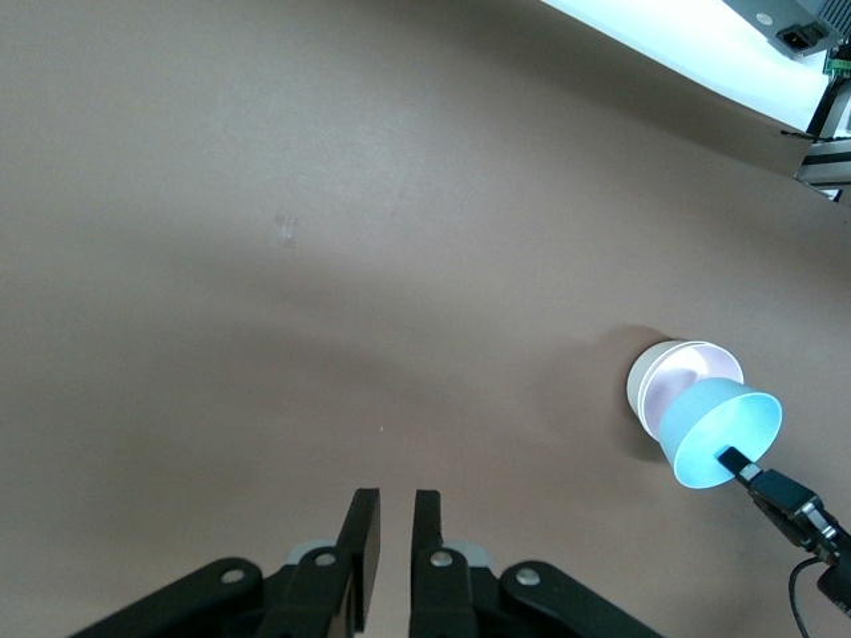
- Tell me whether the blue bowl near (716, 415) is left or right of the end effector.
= right
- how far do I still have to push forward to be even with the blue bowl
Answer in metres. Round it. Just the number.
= 0.33
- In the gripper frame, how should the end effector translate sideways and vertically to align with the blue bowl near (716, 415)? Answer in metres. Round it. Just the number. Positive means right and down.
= [0.29, 0.05]
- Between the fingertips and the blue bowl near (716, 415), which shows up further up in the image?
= the blue bowl near (716, 415)
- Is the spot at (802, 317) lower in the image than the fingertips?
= no
